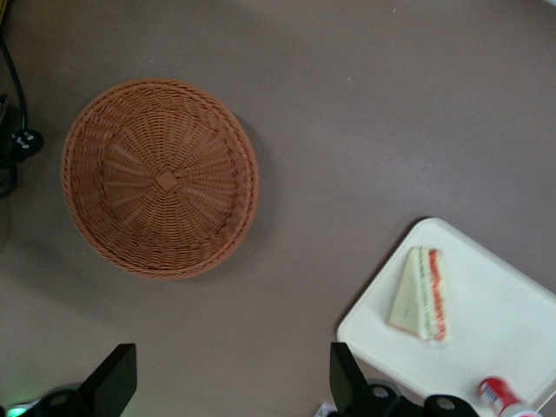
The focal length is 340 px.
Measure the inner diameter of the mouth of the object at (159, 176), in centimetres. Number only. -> 27
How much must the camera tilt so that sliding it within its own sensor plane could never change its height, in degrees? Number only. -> 10
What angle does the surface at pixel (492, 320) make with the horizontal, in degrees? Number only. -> 1
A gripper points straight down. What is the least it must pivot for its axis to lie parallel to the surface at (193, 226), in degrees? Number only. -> 89
